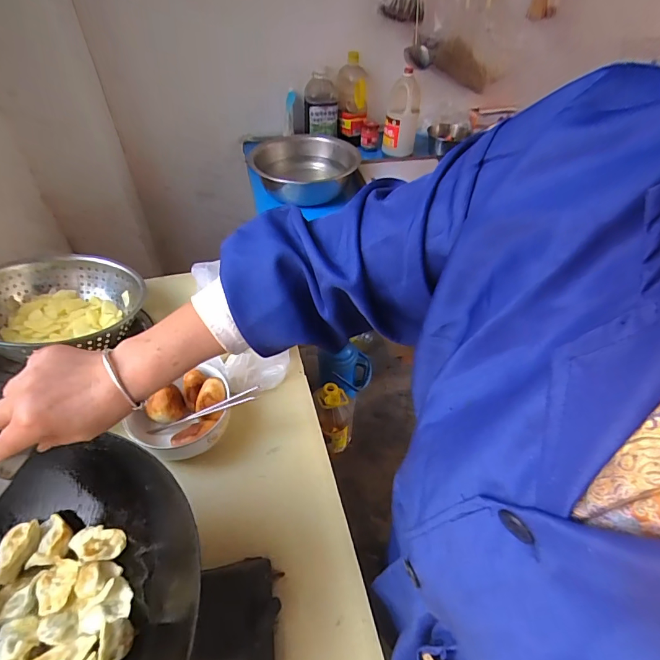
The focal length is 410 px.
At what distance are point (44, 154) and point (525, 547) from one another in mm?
1561

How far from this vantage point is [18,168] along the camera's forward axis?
121.0 cm

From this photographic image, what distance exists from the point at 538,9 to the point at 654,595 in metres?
1.855

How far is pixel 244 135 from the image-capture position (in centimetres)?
156.0

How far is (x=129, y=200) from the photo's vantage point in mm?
1501

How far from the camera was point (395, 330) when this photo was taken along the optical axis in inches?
16.39

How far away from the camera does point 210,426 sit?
0.697m

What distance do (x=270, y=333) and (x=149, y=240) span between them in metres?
1.394

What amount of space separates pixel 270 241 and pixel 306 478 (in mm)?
468

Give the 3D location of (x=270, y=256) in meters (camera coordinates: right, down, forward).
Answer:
(-0.053, -0.065, 0.368)

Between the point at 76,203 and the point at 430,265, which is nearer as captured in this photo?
the point at 430,265

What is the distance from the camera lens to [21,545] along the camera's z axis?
1.603ft

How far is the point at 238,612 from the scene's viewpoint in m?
0.481

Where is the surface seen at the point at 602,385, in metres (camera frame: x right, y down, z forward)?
(0.122, 0.025, 0.185)

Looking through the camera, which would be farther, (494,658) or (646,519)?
(494,658)

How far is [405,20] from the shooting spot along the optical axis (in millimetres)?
1406

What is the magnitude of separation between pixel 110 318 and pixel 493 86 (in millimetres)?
1624

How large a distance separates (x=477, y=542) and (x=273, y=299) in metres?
0.245

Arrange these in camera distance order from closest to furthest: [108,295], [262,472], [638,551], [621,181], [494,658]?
[638,551]
[621,181]
[494,658]
[262,472]
[108,295]

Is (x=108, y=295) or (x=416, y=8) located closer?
(x=108, y=295)

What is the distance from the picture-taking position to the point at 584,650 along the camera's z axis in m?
0.198

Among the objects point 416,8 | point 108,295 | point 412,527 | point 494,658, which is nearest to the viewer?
point 494,658

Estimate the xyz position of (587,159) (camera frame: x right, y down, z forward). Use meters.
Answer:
(0.131, -0.087, 0.211)
